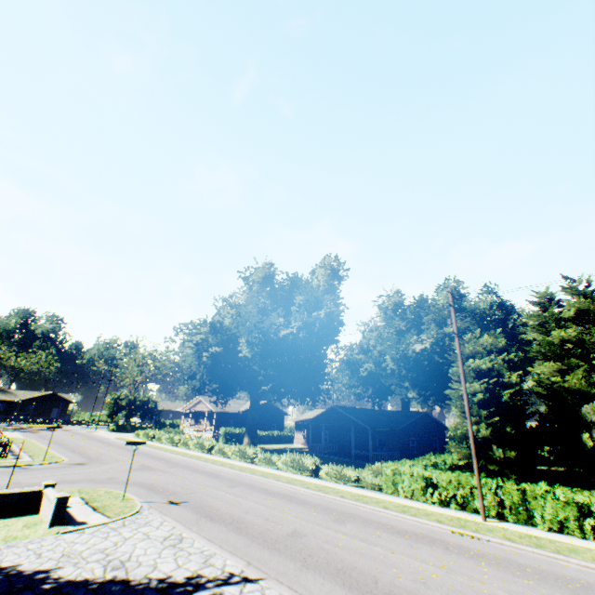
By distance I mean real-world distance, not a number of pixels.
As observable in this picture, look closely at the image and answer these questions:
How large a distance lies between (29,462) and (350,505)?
22.8m

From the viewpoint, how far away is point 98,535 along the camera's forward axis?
10.1 meters

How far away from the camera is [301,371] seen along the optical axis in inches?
1232

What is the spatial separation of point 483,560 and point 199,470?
1904 centimetres

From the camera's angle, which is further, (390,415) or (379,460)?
(390,415)

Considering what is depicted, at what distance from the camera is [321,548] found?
33.2ft

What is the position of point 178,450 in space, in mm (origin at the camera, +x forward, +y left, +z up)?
(32688, 13126, -16803)

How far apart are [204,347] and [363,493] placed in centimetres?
2266

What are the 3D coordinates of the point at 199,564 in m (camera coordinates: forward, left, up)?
(8.47, 2.79, -7.61)

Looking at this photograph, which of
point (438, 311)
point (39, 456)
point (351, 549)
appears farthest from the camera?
point (438, 311)

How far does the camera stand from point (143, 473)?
2031 centimetres

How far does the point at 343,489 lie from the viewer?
18703 millimetres

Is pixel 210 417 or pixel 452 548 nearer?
pixel 452 548

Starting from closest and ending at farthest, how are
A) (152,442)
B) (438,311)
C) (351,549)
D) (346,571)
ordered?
(346,571) < (351,549) < (152,442) < (438,311)

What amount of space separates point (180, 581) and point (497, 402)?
89.1ft

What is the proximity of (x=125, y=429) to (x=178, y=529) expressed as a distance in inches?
2126

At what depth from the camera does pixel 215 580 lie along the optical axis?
772cm

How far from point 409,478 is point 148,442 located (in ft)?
112

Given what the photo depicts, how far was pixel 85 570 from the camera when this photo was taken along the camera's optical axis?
26.2ft

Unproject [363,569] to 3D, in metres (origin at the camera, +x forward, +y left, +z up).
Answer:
(8.88, -1.96, -8.12)

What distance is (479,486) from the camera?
1445cm

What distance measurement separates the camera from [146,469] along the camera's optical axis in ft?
71.1

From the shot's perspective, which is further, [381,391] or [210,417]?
[210,417]
